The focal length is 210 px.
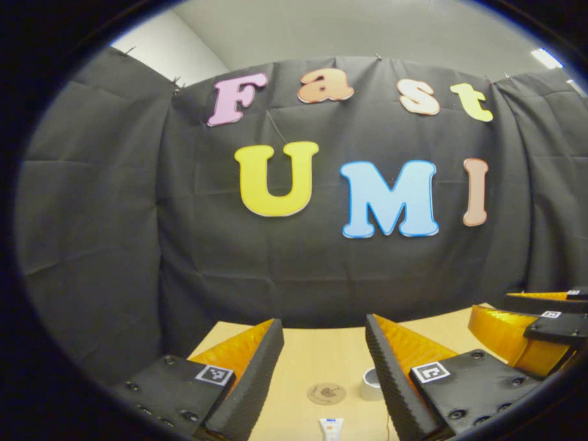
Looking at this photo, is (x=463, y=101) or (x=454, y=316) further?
(x=463, y=101)

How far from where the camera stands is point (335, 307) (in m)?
0.813

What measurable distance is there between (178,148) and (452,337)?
1.607 metres

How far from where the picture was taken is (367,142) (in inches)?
32.04

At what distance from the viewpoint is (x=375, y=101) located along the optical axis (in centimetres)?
80.3

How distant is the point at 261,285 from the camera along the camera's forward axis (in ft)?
2.865

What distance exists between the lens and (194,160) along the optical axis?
955 millimetres

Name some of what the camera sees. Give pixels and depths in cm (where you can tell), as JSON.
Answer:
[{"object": "round brown coaster", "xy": [326, 394]}, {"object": "cup", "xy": [370, 384]}, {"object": "toothpaste", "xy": [330, 434]}, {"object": "pale wooden desktop", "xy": [317, 356], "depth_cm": 50.7}]

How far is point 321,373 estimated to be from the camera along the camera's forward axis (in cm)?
42.3

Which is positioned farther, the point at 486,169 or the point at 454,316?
the point at 486,169

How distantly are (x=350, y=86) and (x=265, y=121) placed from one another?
19.29 inches

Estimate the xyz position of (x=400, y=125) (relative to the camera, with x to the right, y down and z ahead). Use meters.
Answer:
(0.487, -0.519, 0.783)

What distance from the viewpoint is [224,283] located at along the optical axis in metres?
0.895

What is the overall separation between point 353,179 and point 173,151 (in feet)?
3.269

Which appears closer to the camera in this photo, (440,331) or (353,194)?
(440,331)

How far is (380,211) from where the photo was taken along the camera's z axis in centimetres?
78.7

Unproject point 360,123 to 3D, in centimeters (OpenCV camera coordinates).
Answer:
(29.6, -51.6, 82.2)

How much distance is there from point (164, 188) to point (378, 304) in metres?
1.259
